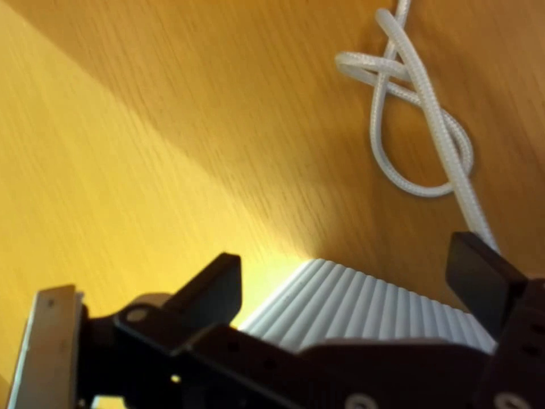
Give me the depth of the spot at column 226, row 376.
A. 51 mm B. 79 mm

B

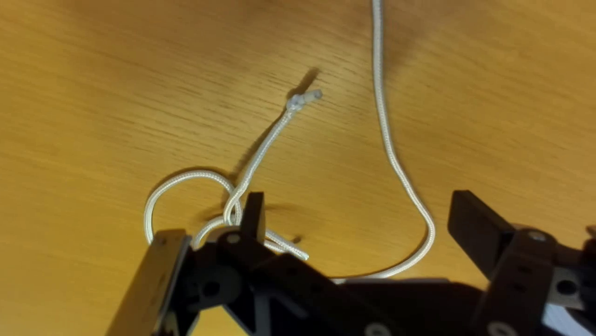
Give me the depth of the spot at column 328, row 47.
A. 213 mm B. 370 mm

A

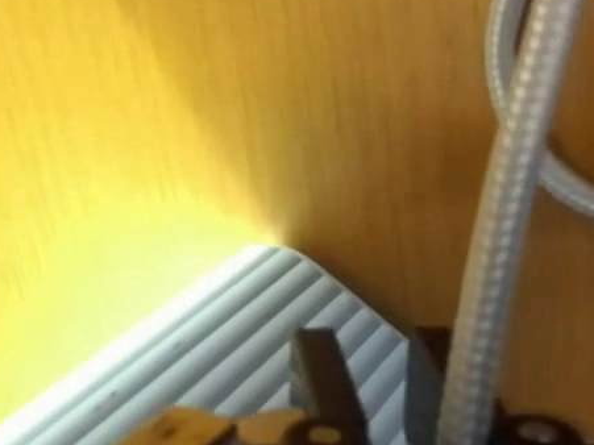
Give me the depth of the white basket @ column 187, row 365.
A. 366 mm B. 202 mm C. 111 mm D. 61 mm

B

